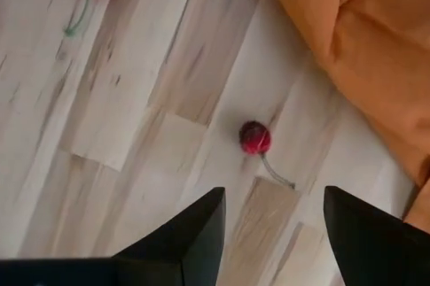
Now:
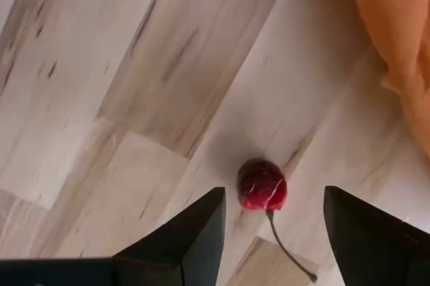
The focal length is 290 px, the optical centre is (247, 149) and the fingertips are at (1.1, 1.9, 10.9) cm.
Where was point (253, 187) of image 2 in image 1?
[249, 138]
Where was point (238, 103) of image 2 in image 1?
[234, 87]
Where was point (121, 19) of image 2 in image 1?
[158, 44]
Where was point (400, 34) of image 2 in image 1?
[317, 31]
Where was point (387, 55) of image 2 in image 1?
[311, 44]
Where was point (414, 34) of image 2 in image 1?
[327, 31]
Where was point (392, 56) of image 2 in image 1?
[313, 44]
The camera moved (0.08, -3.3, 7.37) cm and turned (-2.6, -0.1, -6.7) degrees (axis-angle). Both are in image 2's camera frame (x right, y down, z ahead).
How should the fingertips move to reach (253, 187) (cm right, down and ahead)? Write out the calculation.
Match in image 1: (249, 138)
Lens distortion: small
Corrected for the turn = (249, 138) rotated by (2.6, 0.1, 6.7) degrees = (252, 125)
Shift in y = 125 − 187 = -62 px
Pixels from centre = 125 − 149 = -24 px
Depth = (focal length × move down − pixels from centre × move ahead) / shift = (290 × (-3.3) − (-24) × 7.37) / (-62) = (-957 − (-176.88)) / (-62) = -780.12 / (-62) = 12.6 cm
Right of the camera = (x − centre x) × depth / focal length = (253 − 247) × 12.6 / 290 = 0.3 cm
Down from the camera = (y − centre y) × depth / focal length = (187 − 149) × 12.6 / 290 = 1.7 cm
Offset = (right, down, depth) − fingertips = (0.3, 1.7, 12.6) − (1.1, 1.9, 10.9) = (-0.8, -0.2, 1.7) cm
Between the fingers? no
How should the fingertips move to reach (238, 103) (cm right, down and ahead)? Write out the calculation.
Match in image 1: (234, 87)
Lens distortion: small
Corrected for the turn = (234, 87) rotated by (2.6, 0.1, 6.7) degrees = (243, 72)
Shift in y = 72 − 103 = -31 px
Pixels from centre = 72 − 149 = -77 px
Depth = (focal length × move down − pixels from centre × move ahead) / shift = (290 × (-3.3) − (-77) × 7.37) / (-31) = (-957 − (-567.49)) / (-31) = -389.51 / (-31) = 12.6 cm
Right of the camera = (x − centre x) × depth / focal length = (238 − 247) × 12.6 / 290 = -0.4 cm
Down from the camera = (y − centre y) × depth / focal length = (103 − 149) × 12.6 / 290 = -2.0 cm
Offset = (right, down, depth) − fingertips = (-0.4, -2.0, 12.6) − (1.1, 1.9, 10.9) = (-1.5, -3.9, 1.7) cm
Between the fingers? no
